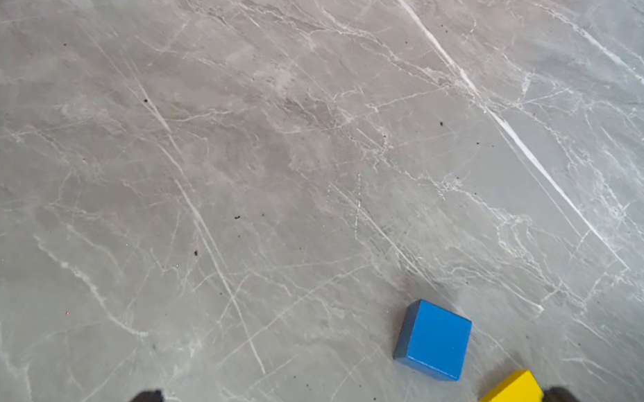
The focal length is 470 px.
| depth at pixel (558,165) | 318 mm. |
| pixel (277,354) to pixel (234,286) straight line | 43 mm. |
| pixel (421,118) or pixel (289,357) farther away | Pixel (421,118). |
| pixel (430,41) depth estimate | 343 mm. |
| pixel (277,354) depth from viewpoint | 269 mm. |
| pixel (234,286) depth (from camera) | 278 mm. |
